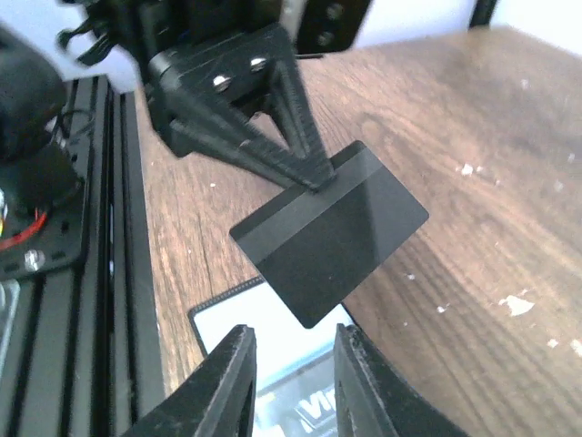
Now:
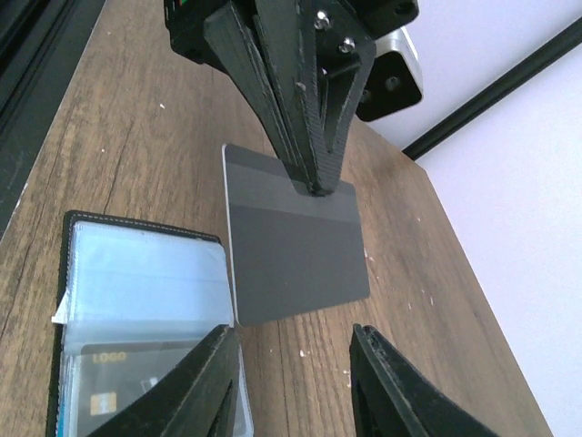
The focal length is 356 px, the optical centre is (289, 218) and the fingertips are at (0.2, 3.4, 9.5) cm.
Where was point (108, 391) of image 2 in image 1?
[272, 425]
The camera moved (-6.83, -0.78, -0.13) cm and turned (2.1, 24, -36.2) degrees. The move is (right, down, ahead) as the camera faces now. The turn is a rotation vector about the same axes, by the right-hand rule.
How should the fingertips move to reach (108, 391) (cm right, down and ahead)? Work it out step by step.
Match in image 1: (272, 425)
Lens distortion: small
Without the rotation = (272, 425) rotated by (-2.1, -24, 36.2) degrees = (-44, 373)
Parallax in x = -44 - 108 = -152 px
Pixels from centre = -44 - 289 = -333 px
Depth = (focal length * move right - pixels from centre * move ahead) / parallax = (356 * (-6.83) - (-333) * (-0.13)) / (-152) = (-2431.48 - 43.29) / (-152) = -2474.77 / (-152) = 16.3 cm
Right of the camera = (x - centre x) * depth / focal length = (108 - 289) * 16.3 / 356 = -8.3 cm
Down from the camera = (y - centre y) * depth / focal length = (391 - 218) * 16.3 / 356 = 7.9 cm
From the fingertips = (right, down, depth) - fingertips = (-8.3, 7.9, 16.3) - (0.2, 3.4, 9.5) = (-8.5, 4.5, 6.8) cm
Between the fingers? no
